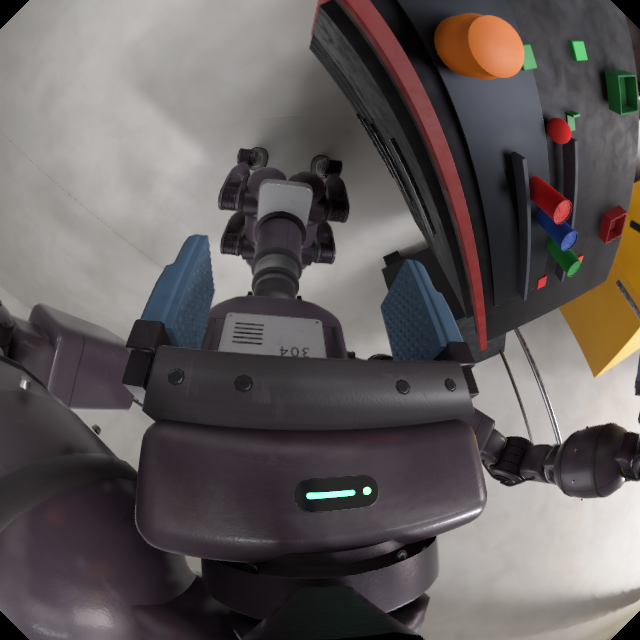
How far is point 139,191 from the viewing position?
121.0cm

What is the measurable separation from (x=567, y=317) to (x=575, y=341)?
20.42 inches

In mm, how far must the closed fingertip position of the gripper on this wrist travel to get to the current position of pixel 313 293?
1956

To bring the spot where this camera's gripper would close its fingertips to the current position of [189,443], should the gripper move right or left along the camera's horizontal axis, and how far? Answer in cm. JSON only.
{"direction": "left", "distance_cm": 2.2}

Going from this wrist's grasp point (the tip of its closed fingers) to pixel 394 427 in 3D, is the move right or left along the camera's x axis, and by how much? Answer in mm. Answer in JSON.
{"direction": "right", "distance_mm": 27}

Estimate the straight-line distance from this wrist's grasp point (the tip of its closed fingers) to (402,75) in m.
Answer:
0.372

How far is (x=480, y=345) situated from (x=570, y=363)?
7.057 ft

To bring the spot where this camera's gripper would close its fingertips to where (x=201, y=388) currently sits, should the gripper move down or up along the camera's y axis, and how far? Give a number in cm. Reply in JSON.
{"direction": "down", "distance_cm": 4.0}

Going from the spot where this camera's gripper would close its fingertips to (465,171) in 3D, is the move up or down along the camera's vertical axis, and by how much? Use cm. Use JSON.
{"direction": "up", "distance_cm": 26.2}

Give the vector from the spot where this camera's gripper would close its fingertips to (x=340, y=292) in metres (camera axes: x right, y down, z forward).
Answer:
(0.172, -0.198, 1.956)

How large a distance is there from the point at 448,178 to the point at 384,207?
120.2 centimetres

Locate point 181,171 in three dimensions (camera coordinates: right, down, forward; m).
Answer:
(-0.793, -0.850, 1.177)

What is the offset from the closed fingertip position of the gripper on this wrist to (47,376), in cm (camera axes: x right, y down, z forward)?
(-28.6, 8.4, 3.5)

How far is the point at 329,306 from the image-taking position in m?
2.214

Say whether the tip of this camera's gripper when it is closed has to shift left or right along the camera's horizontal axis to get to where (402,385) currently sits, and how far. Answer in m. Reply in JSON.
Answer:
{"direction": "right", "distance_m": 0.030}

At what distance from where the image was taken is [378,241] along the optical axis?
169.8 cm

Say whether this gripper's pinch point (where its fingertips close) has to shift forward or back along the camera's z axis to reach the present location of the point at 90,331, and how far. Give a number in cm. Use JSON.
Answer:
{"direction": "forward", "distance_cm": 11.9}

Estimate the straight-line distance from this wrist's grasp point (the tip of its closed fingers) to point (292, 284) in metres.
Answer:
0.615

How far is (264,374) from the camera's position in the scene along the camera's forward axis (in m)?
0.064

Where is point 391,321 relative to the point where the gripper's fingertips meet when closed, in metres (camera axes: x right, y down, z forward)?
(0.045, 0.024, 0.007)
